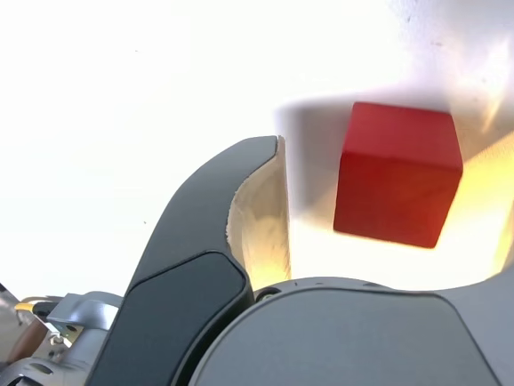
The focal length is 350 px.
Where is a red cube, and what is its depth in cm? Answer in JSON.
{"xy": [402, 161], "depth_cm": 11.1}
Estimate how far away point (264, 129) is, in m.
0.169
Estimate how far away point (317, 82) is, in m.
0.147
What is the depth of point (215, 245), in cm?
7.6
